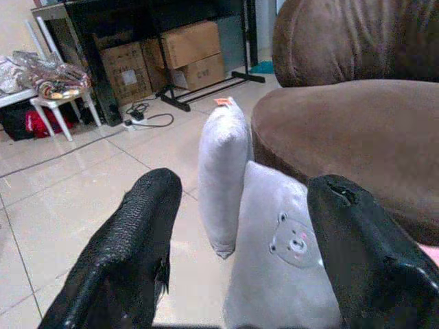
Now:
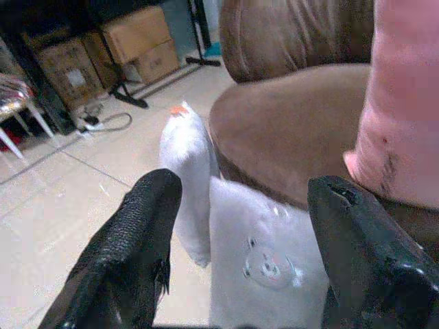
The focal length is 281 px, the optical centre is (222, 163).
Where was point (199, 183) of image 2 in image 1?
[234, 169]
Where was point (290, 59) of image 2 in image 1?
[338, 69]
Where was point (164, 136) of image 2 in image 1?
[208, 123]
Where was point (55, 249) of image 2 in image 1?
[87, 222]
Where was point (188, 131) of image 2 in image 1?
[231, 120]
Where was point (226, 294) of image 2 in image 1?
[247, 272]
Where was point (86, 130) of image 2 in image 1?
[131, 124]
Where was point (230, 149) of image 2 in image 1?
[269, 138]
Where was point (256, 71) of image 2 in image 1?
[303, 76]
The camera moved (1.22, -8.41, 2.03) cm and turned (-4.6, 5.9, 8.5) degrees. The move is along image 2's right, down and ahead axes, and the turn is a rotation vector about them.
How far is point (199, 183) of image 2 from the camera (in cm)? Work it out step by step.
Same point in image 1: (234, 169)
Lens distortion: small
Corrected for the turn = (234, 169) rotated by (4.6, -5.9, -8.5) degrees = (204, 147)
Shift in y = 147 − 183 = -36 px
Pixels from centre = 147 − 163 = -16 px
Depth = (focal length × move down − pixels from centre × move ahead) ÷ shift = (281 × (-8.41) − (-16) × 2.03) ÷ (-36) = (-2363.21 − (-32.48)) ÷ (-36) = -2330.73 ÷ (-36) = 64.7 cm
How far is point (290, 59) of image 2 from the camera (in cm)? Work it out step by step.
Same point in image 1: (338, 69)
Lens distortion: small
Corrected for the turn = (338, 69) rotated by (4.6, -5.9, -8.5) degrees = (292, 33)
Shift in y = 33 − 59 = -26 px
Pixels from centre = 33 − 163 = -130 px
Depth = (focal length × move down − pixels from centre × move ahead) ÷ shift = (281 × (-8.41) − (-130) × 2.03) ÷ (-26) = (-2363.21 − (-263.9)) ÷ (-26) = -2099.31 ÷ (-26) = 80.7 cm
